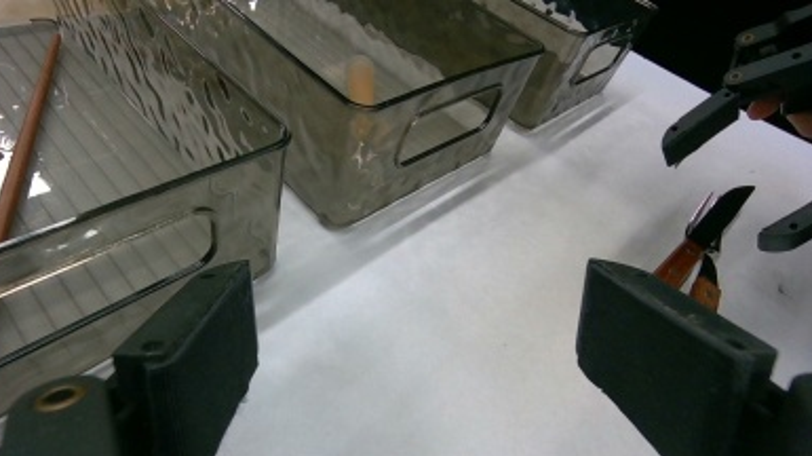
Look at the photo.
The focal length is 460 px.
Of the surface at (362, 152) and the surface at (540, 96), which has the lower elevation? surface at (540, 96)
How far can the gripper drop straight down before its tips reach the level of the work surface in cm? 9.3
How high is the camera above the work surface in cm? 17.9
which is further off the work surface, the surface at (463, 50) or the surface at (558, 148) surface at (463, 50)
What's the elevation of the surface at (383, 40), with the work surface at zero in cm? 2.0
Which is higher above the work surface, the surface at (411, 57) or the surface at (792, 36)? surface at (792, 36)
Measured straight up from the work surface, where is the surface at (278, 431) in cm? 0.0
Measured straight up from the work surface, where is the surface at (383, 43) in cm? 1.7
